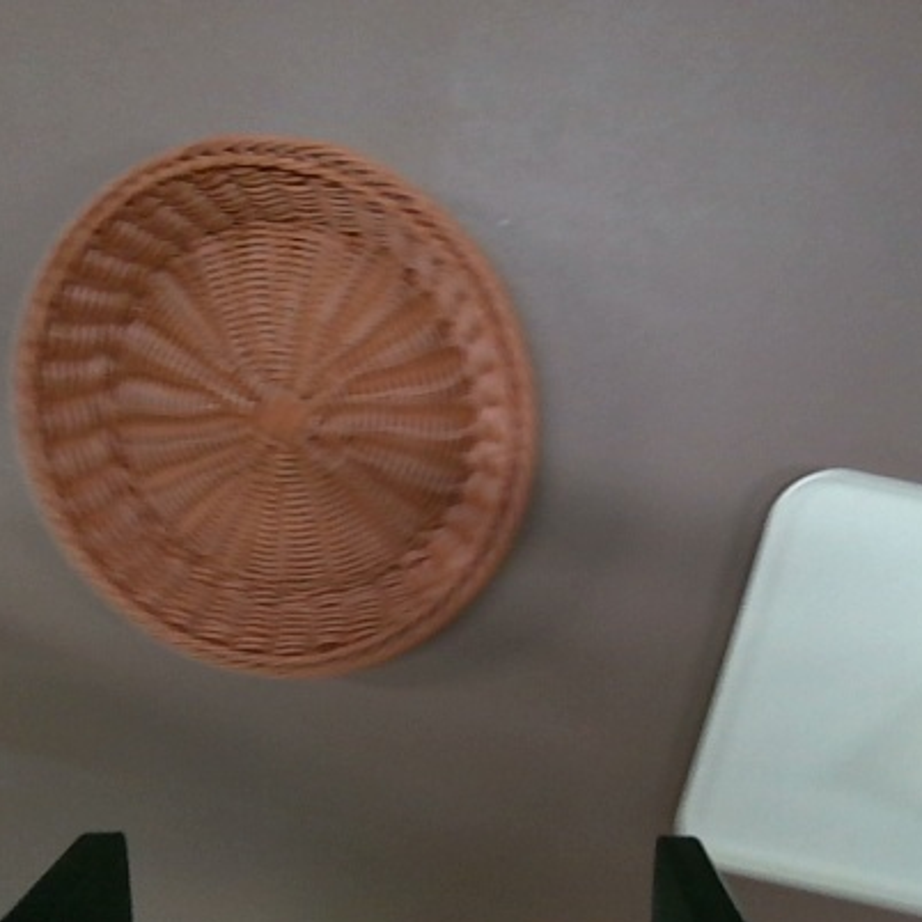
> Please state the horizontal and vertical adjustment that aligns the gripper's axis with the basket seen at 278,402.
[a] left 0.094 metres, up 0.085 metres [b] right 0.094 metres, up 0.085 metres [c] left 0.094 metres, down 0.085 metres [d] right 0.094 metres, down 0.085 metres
a
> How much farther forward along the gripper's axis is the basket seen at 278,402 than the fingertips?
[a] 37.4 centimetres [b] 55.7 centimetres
a
